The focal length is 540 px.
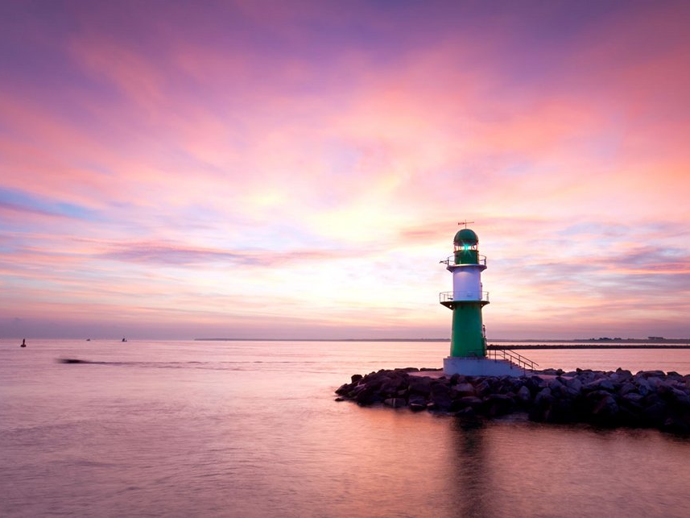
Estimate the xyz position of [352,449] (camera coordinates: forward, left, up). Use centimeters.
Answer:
(1912, -26, -680)

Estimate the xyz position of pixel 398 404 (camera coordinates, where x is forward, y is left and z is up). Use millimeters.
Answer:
(27952, -2775, -7585)

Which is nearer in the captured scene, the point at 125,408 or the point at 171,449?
the point at 171,449

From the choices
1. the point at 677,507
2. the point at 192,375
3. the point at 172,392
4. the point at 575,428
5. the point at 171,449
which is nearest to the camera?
the point at 677,507

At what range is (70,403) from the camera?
101 feet

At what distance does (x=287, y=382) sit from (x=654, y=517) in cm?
3552

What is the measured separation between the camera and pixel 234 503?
1329 cm

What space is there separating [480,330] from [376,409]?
713 cm

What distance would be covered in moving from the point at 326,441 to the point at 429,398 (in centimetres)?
811

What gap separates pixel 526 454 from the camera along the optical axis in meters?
17.9

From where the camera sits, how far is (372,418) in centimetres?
2511

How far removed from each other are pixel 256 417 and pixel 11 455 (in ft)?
35.7

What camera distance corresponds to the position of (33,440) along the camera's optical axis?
20493 millimetres

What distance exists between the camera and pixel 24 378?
46755 millimetres

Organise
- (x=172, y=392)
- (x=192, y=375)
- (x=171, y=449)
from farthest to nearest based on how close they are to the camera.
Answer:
(x=192, y=375) > (x=172, y=392) > (x=171, y=449)

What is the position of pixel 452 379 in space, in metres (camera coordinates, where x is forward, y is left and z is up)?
(27.71, -5.58, -6.27)

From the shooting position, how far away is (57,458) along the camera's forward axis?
17.5 metres

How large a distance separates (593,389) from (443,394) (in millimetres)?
6937

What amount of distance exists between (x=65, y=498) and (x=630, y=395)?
22303 mm

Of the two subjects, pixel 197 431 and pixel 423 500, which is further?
pixel 197 431

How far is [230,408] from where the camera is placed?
29705mm

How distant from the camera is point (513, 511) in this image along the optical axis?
41.2 feet

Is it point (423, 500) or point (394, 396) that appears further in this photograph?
point (394, 396)
